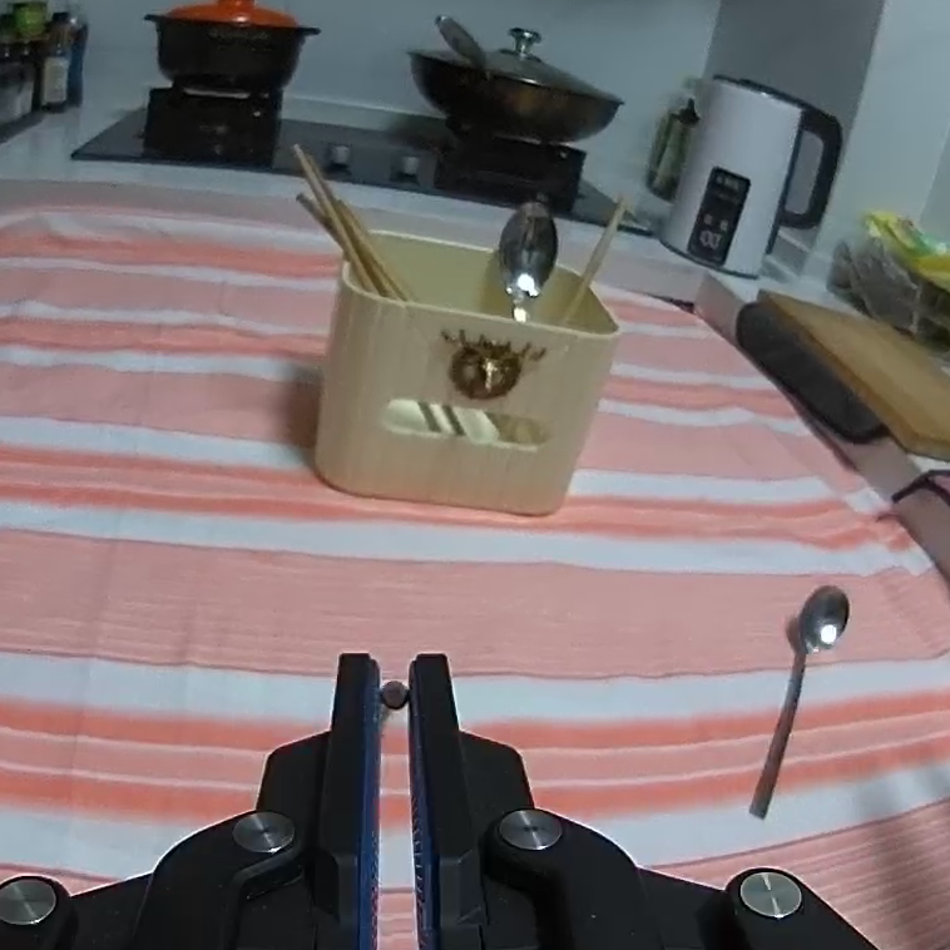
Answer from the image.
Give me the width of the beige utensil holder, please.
6.3 in.

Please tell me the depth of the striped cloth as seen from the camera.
13.8 in.

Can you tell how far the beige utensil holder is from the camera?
17.0 in.

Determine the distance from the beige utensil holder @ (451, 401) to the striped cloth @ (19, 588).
9.9 in.

